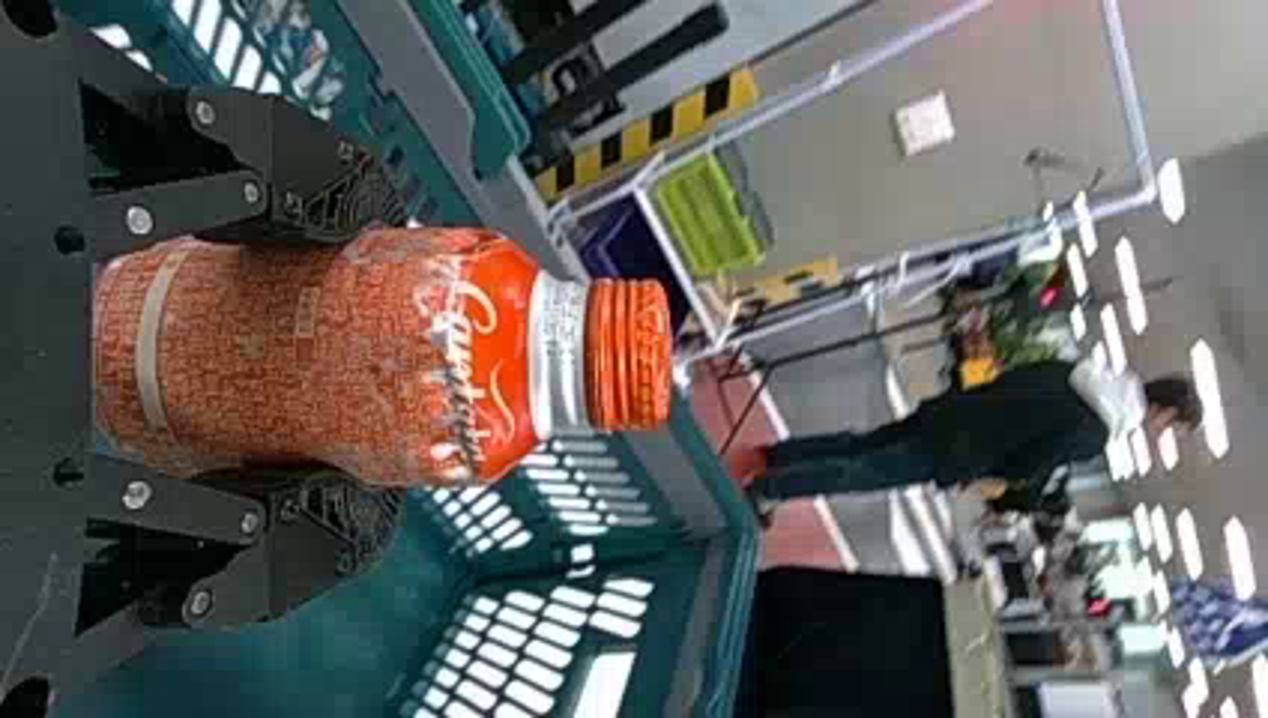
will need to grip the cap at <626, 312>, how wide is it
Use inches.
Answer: It measures about 0.7 inches.
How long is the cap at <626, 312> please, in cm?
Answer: About 3.3 centimetres, I think.
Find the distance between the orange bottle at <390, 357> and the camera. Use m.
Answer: Somewhere near 0.130 metres.
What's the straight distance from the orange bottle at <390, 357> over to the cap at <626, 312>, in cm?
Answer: Around 5.0 centimetres, point to point.
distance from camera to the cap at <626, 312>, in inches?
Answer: Approximately 5.7 inches.
